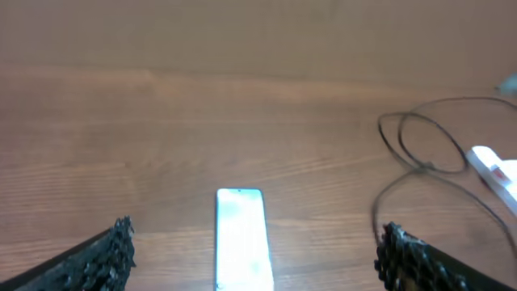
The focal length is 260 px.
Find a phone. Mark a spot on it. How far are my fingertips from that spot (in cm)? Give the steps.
Where the fingertips would meet: pixel (256, 238), depth ≈ 9.5 cm
Phone: pixel (243, 261), depth ≈ 36.4 cm
Ahead = object depth − fingertip depth = 36.4 − 9.5 = 26.9 cm
Right of the fingertips ≈ -2.1 cm
Down from the fingertips ≈ 12.7 cm
Distance = √(ahead² + right² + down²) = √(26.9² + (-2.1)² + 12.7²) = 29.8 cm
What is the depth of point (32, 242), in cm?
33.5
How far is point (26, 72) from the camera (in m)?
0.514
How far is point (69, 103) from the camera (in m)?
0.485
